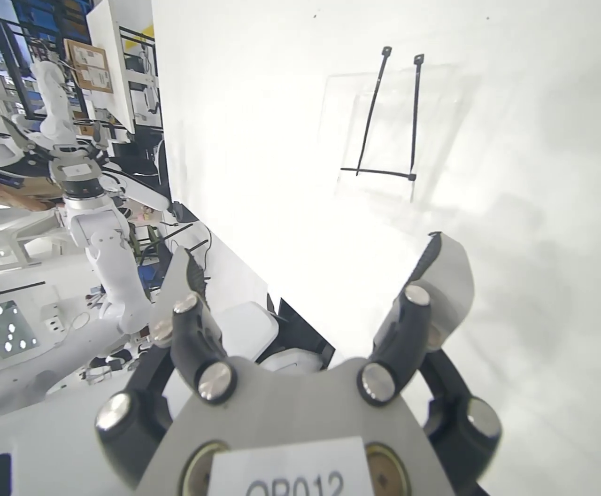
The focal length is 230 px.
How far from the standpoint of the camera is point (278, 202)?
31.1cm

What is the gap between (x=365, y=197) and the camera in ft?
0.69

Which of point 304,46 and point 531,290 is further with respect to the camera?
point 304,46

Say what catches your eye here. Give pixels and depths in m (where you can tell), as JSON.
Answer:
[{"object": "worktop", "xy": [262, 140], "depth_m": 0.307}, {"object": "clear sheet", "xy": [445, 103]}]

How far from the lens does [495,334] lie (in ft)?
0.52

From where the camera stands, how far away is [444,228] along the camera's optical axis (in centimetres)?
17.0

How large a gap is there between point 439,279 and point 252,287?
79.13 inches

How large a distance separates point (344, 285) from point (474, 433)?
0.19 metres

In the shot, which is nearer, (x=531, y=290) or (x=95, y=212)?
(x=531, y=290)

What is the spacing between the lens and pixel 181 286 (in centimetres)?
9.4

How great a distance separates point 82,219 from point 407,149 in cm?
63.3

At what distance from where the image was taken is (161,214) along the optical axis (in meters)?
2.93

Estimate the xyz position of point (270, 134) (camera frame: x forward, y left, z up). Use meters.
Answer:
(0.292, 0.047, 0.144)

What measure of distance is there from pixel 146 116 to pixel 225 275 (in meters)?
2.31

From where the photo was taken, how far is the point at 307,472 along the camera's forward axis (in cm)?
4.4

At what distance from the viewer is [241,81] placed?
31.2 cm

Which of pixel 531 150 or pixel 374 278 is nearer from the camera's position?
pixel 531 150

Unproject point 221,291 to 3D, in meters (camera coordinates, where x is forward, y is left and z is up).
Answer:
(2.582, 1.019, -0.666)
